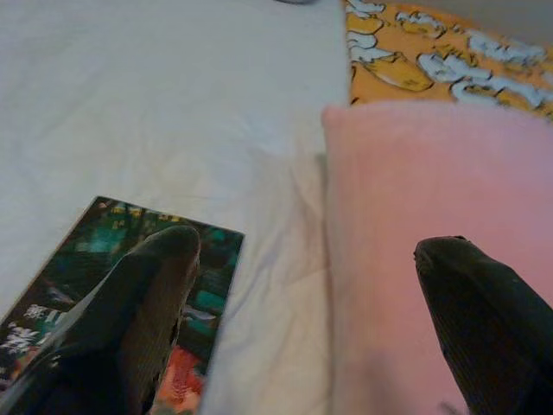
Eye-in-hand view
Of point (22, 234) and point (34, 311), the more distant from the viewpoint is point (22, 234).
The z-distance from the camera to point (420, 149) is 0.28m.
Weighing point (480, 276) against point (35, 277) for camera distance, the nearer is point (480, 276).
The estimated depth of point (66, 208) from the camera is 0.33m.
